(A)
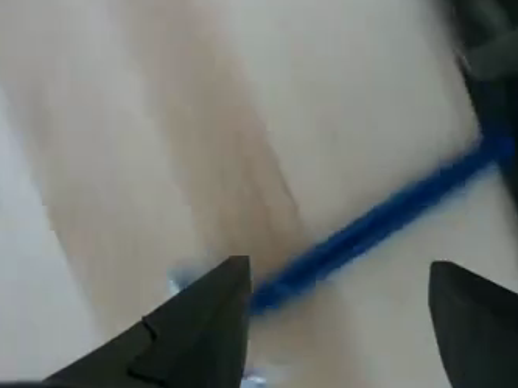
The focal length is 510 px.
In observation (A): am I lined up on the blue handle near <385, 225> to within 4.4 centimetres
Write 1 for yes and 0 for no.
1
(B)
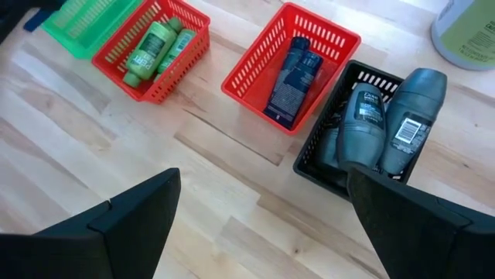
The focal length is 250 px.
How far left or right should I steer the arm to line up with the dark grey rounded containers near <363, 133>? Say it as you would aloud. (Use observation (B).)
right by ten centimetres
